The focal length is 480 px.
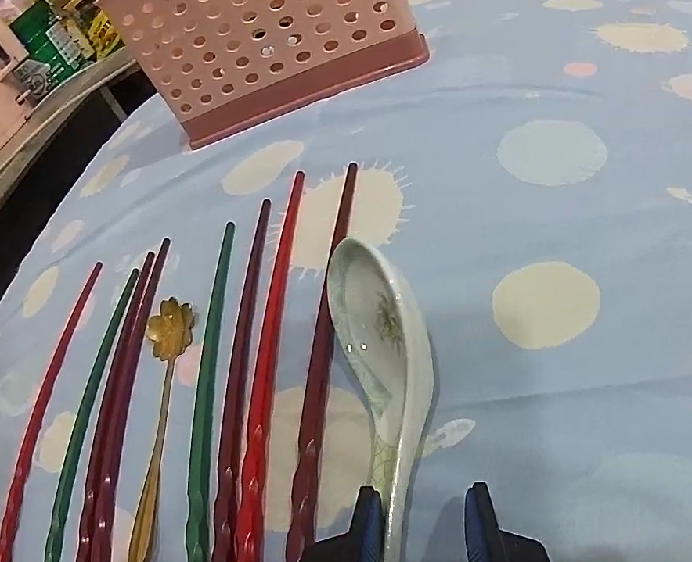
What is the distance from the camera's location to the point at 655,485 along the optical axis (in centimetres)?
9.7

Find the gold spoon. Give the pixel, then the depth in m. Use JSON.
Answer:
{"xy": [157, 421], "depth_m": 0.184}

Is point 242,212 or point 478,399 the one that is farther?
point 242,212

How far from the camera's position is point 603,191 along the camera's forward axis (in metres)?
0.167

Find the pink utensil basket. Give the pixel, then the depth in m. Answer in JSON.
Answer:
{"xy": [265, 23], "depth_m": 0.279}

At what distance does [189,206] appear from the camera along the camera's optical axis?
0.287m

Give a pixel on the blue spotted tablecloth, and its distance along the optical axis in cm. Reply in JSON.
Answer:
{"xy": [657, 296], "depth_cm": 13.1}

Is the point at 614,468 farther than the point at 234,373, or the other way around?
the point at 234,373

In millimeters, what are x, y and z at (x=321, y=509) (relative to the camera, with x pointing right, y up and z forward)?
(-9, -67, 132)

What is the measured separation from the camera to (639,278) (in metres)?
0.138

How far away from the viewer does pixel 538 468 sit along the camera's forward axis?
11.4 centimetres

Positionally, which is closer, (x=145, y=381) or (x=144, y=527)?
(x=144, y=527)

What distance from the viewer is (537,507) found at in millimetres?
108

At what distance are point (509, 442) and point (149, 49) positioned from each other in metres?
0.328

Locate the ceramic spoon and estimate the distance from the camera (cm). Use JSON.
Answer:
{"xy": [388, 359], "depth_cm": 14.6}

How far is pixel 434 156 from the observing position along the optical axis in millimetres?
218

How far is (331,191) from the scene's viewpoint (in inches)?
9.10

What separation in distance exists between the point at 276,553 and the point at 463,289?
0.347 ft

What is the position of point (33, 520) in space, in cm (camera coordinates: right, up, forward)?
(-16.2, -10.5, 18.2)

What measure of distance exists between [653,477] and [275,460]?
0.115 metres

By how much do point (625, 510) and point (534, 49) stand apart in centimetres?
27.1
